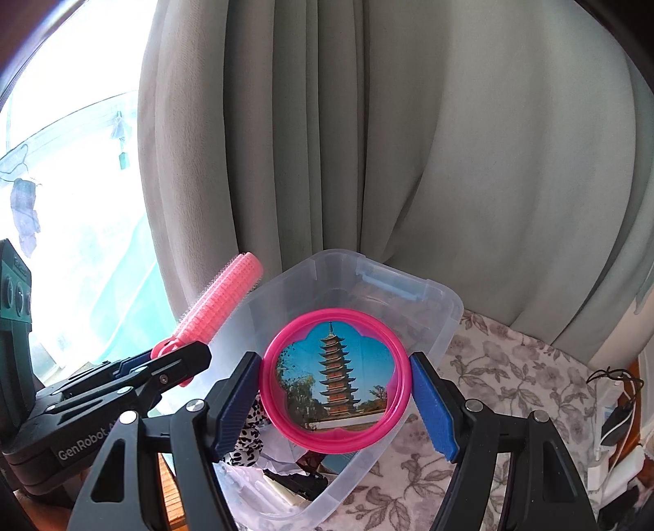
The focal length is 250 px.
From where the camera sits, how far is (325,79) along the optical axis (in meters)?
0.302

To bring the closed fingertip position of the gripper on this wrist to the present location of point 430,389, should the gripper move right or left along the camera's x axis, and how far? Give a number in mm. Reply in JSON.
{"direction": "right", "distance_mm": 37}

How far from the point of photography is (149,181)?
0.193m

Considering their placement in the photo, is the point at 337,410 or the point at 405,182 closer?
the point at 337,410

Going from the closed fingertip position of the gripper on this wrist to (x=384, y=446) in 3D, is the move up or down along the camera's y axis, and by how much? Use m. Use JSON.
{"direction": "down", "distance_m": 0.071}

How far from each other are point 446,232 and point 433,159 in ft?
0.436

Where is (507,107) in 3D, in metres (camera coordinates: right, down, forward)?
(0.242, -0.249, 0.213)

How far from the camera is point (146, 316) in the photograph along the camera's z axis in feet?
2.075

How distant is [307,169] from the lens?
0.361 m

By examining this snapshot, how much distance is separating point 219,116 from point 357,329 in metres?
0.225

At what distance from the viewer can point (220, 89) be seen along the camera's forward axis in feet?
0.539

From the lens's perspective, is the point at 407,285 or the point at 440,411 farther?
the point at 407,285

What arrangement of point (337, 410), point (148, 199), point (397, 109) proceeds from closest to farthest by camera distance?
point (337, 410)
point (148, 199)
point (397, 109)

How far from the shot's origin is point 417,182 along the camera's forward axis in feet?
1.296

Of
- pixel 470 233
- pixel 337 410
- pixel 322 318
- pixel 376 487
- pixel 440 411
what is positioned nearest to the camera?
pixel 440 411

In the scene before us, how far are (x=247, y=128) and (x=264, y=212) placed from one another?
0.331 feet

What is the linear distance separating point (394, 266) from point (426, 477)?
1.375 feet

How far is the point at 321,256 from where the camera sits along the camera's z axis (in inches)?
13.54

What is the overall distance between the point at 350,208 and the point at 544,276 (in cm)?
38.3

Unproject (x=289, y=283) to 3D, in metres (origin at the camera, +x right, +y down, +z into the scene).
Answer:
(-0.052, -0.006, 0.313)

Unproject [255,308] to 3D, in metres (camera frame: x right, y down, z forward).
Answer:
(-0.087, 0.023, 0.280)

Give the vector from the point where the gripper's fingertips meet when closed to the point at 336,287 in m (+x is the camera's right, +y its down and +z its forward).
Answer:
(0.006, -0.037, 0.242)

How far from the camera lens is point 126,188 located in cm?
72.4

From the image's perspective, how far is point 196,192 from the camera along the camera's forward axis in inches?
7.78

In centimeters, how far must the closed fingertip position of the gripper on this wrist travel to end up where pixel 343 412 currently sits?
3.3

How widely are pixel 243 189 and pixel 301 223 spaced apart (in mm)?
158
